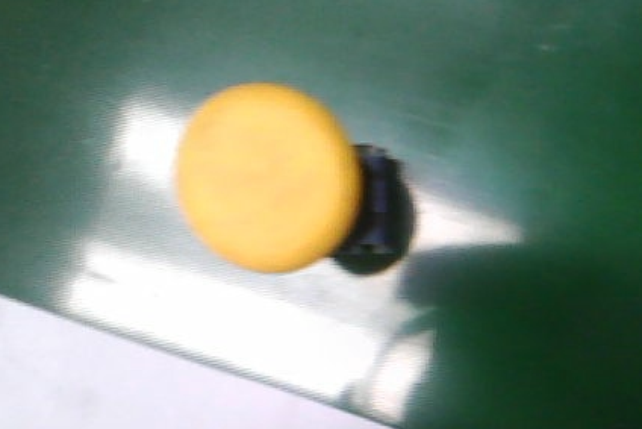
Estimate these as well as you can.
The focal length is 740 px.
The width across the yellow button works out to 3.6 cm.
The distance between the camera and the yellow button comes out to 14.2 cm.
